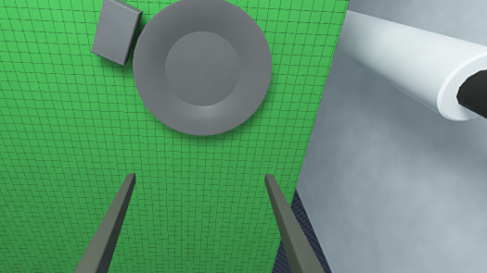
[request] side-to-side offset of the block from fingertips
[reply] Estimate: 0.091 m to the left.
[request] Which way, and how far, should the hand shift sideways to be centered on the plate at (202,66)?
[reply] 0.002 m to the right.
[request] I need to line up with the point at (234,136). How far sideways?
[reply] Probably 0.046 m to the right.
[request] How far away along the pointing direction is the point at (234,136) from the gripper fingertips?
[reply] Approx. 0.238 m.
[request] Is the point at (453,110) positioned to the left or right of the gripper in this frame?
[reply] Pretty sure it's right.
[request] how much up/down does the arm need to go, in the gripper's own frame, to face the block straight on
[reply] You need 0.043 m up.
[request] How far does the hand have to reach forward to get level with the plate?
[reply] 0.231 m in the pointing direction.
